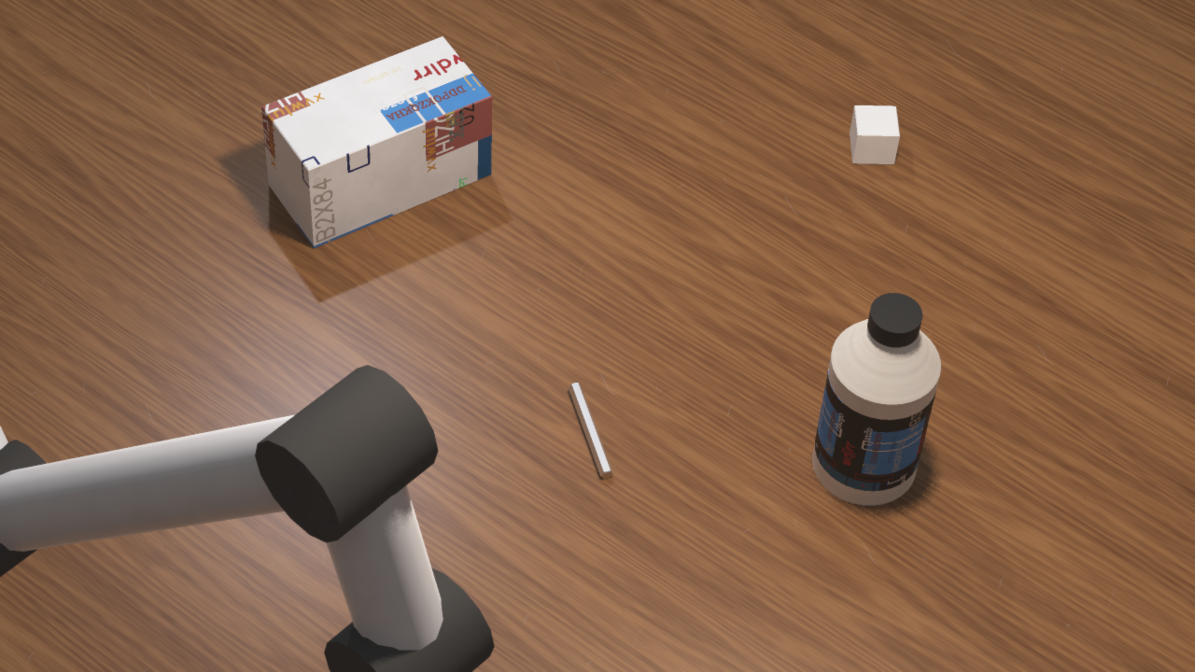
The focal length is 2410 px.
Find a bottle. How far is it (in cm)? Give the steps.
Location: (877, 404)
Edges: (824, 388), (931, 409)
Size in pixels = sqrt((931 - 824)^2 + (409 - 388)^2) = 109 px
True size: about 6.3 cm
Depth = focal length * true size / size in pixels = 2410 * 6.3 / 109 = 139.3 cm
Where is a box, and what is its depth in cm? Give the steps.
Location: (378, 141)
Edges: (269, 185), (490, 93)
Size in pixels = sqrt((490 - 269)^2 + (185 - 93)^2) = 239 px
True size: about 16.0 cm
Depth = focal length * true size / size in pixels = 2410 * 16.0 / 239 = 161.3 cm
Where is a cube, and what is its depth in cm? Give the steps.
Location: (874, 134)
Edges: (874, 105), (874, 163)
Size in pixels = 163 - 105 = 58 px
True size: about 3.9 cm
Depth = focal length * true size / size in pixels = 2410 * 3.9 / 58 = 162.1 cm
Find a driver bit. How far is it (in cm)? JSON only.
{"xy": [590, 430], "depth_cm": 147.8}
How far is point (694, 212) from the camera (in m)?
1.607
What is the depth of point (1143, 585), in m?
1.431
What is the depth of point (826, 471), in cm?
145.5
